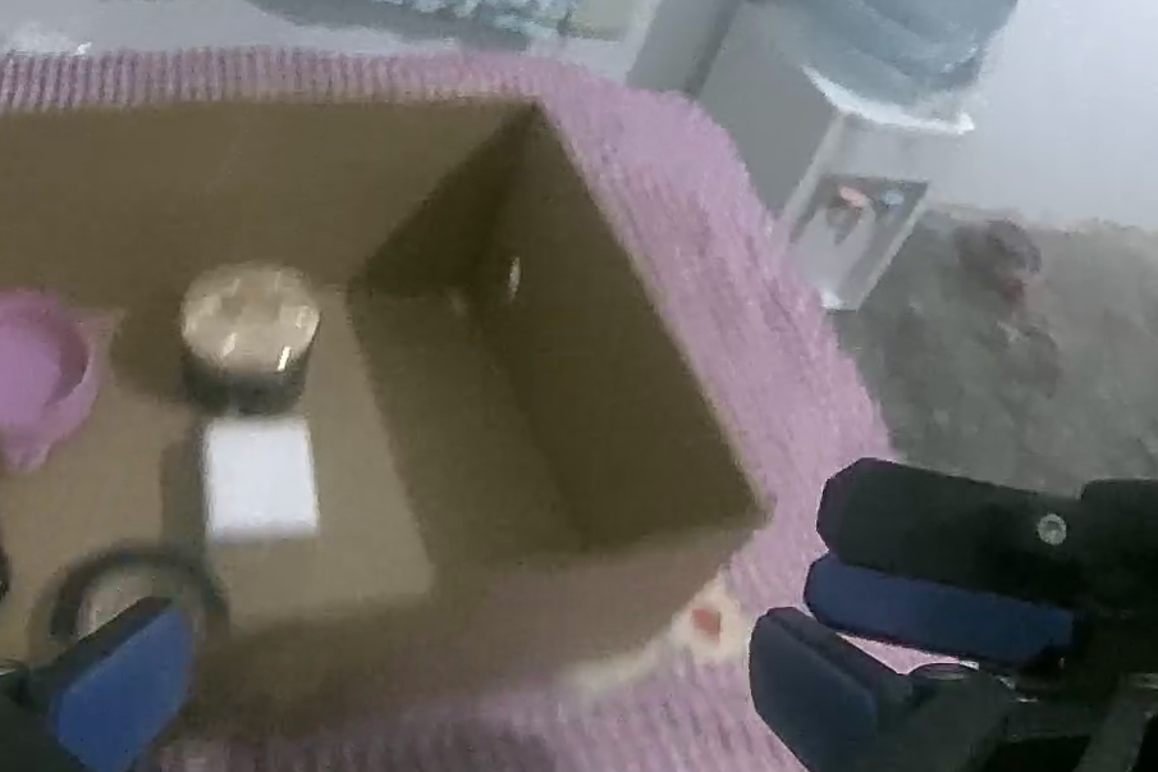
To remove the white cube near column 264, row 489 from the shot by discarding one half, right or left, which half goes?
Left.
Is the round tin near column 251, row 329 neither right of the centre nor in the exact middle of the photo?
Yes.
